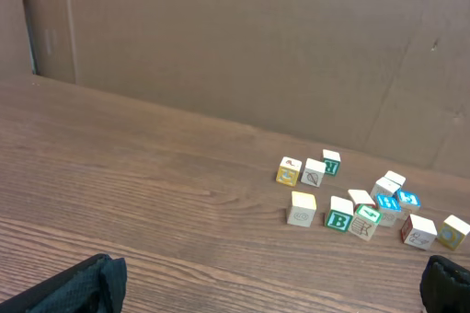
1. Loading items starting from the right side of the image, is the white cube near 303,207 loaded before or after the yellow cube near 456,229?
After.
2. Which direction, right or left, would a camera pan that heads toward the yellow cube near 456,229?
Right.
